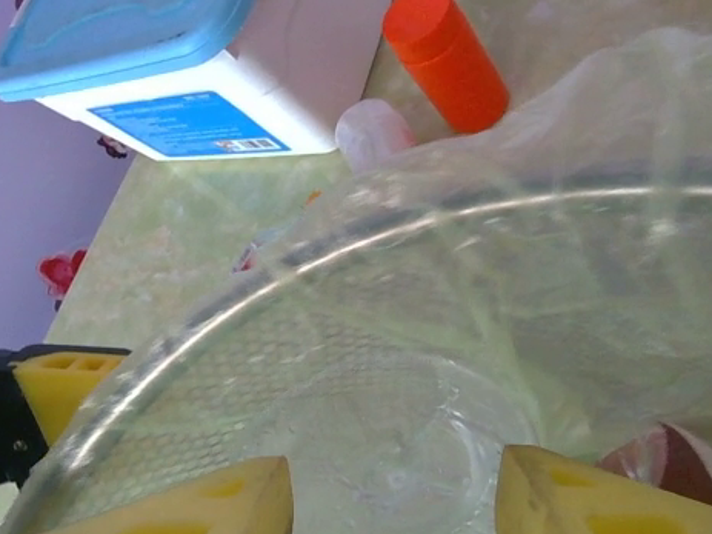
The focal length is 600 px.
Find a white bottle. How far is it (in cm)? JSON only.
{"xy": [374, 131], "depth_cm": 44.4}
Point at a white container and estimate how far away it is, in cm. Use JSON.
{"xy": [200, 19], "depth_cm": 37.9}
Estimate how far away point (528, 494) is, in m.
0.076
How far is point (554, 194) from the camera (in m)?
0.093
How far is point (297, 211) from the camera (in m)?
0.530
